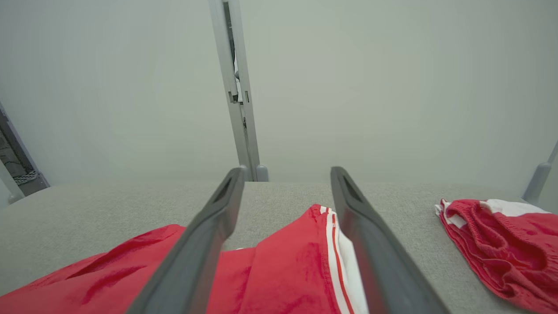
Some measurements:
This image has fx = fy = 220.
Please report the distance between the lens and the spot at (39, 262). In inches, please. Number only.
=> 11.1
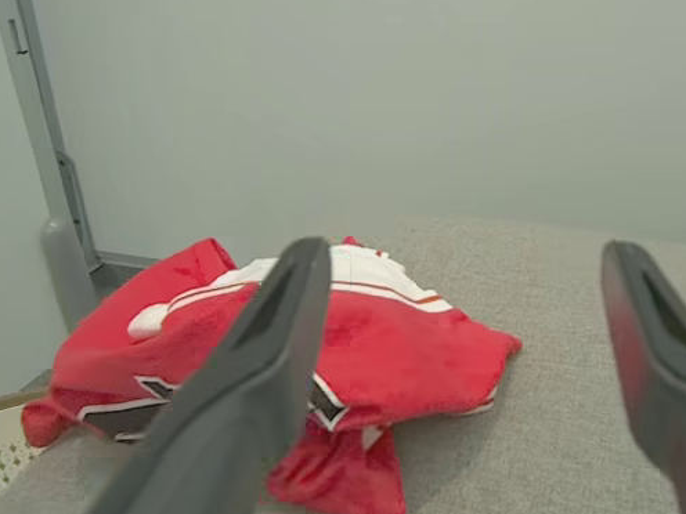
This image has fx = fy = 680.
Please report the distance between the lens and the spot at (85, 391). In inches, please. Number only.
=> 11.0
